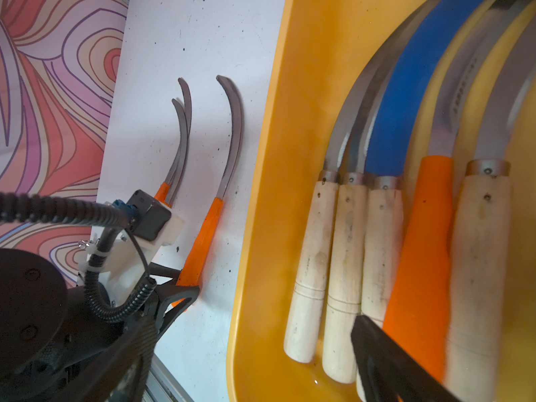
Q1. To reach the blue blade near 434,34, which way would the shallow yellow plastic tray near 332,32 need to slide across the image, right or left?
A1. right

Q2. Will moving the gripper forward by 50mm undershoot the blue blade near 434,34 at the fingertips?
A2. yes

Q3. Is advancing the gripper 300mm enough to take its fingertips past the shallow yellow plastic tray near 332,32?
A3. yes

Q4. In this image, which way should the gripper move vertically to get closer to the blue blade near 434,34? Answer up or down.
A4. up

